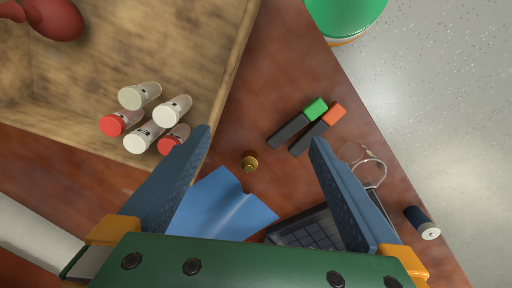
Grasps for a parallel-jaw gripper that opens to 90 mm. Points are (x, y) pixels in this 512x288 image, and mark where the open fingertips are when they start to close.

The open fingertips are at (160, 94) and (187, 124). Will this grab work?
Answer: Yes

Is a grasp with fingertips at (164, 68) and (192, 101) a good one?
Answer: No

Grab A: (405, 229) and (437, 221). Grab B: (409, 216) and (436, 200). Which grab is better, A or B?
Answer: A

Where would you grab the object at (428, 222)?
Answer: [[407, 228], [434, 215]]

